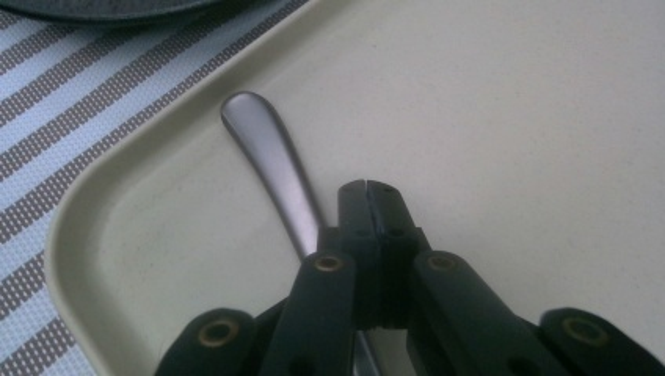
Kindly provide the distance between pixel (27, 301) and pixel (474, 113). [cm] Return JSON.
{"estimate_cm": 16.7}
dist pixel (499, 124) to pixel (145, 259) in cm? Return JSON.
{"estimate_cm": 13.4}
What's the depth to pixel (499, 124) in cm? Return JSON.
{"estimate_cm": 12.6}
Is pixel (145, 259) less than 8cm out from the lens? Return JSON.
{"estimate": false}
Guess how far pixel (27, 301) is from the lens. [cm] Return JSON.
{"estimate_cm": 11.1}
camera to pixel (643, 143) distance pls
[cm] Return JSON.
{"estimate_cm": 12.4}
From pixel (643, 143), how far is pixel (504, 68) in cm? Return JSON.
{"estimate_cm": 5.7}
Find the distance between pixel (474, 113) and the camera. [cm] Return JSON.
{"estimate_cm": 12.8}
